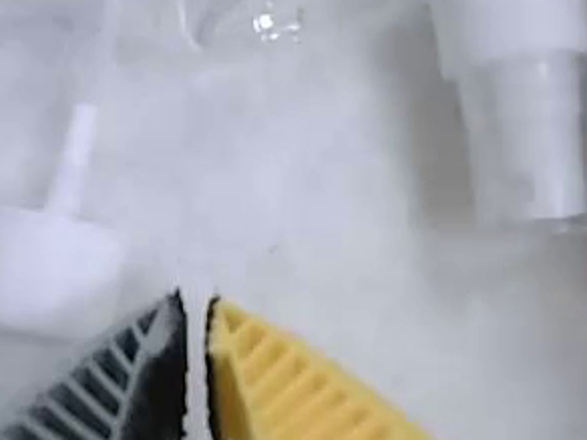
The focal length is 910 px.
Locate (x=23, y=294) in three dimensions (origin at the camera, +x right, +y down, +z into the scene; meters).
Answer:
(-0.048, 0.013, 0.161)

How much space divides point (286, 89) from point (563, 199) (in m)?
0.057

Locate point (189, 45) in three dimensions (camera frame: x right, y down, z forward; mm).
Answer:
(-21, -35, 180)

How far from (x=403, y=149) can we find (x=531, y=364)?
4.7 cm

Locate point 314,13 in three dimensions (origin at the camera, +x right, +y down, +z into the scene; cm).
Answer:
(0.4, -4.1, 17.8)

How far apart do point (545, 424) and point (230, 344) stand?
0.076m

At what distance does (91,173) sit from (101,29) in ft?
0.093

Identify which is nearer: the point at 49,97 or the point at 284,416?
the point at 284,416

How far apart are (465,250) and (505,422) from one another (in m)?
0.032

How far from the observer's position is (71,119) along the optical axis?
17.4cm

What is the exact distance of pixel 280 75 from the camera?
181 mm

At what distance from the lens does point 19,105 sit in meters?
0.174

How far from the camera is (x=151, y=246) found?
0.172 m

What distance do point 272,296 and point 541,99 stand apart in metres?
0.060

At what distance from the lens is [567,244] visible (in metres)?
0.176

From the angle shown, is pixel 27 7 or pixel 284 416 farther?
pixel 27 7

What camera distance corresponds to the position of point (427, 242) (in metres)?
0.175

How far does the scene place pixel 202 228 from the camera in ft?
0.569

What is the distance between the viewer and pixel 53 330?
6.39 inches

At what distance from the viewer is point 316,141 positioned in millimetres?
177
